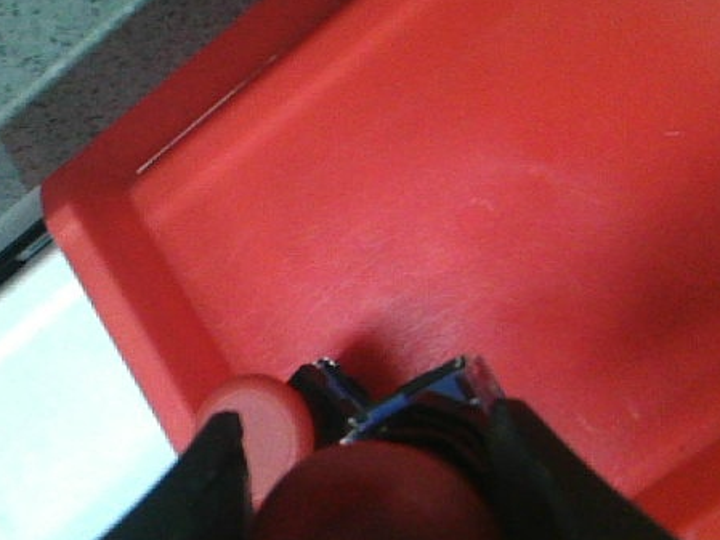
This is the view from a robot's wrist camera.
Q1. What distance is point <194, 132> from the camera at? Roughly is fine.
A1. The camera's distance to point <194, 132> comes out to 13 inches.

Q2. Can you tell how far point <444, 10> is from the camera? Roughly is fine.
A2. Looking through the camera, point <444, 10> is about 12 inches away.

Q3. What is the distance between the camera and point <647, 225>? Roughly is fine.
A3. Point <647, 225> has a depth from the camera of 11 inches.

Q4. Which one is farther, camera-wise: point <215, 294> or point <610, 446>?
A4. Comparing point <215, 294> with point <610, 446>, the object at greater depth is point <215, 294>.

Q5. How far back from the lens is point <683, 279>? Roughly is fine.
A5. The depth of point <683, 279> is 11 inches.

